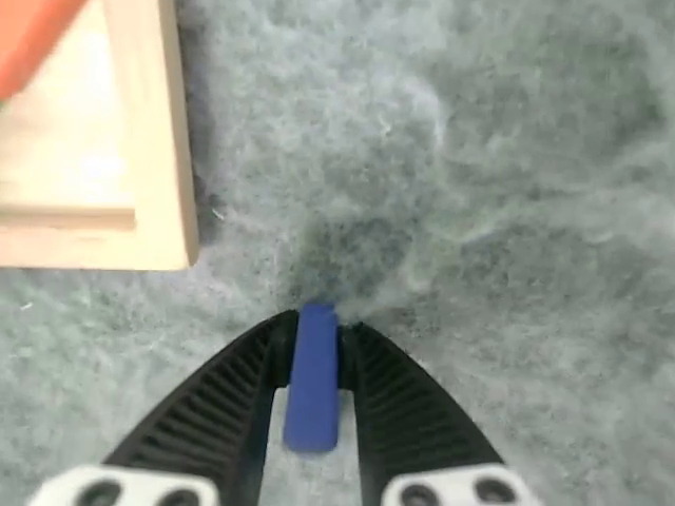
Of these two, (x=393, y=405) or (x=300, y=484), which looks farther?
(x=300, y=484)

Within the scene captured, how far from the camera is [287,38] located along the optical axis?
0.314 feet

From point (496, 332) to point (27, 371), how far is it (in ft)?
0.411

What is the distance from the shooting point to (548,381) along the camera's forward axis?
0.412 feet

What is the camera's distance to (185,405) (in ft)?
0.298

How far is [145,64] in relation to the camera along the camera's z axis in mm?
90

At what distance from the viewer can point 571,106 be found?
99 mm

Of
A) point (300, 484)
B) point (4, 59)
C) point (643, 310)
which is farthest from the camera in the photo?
point (300, 484)

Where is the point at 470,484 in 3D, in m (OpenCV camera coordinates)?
(0.019, 0.036, 0.074)

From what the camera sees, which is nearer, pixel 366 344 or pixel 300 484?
pixel 366 344

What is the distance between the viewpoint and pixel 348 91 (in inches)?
3.90

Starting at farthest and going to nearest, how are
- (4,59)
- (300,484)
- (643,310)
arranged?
(300,484)
(643,310)
(4,59)

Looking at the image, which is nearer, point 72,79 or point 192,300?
point 72,79

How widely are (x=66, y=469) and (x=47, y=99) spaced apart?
4.27 inches

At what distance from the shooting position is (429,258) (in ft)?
0.371

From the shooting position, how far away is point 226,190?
0.356 feet

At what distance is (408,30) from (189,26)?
1.72 inches

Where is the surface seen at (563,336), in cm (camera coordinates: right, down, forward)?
(5.4, 2.1, 12.0)

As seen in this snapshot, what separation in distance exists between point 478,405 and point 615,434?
0.130 ft

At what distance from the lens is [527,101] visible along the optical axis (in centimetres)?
9.9

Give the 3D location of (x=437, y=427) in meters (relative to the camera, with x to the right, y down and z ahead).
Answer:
(0.017, 0.032, 0.089)

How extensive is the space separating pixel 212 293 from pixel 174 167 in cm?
3.5

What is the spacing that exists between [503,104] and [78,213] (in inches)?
3.81
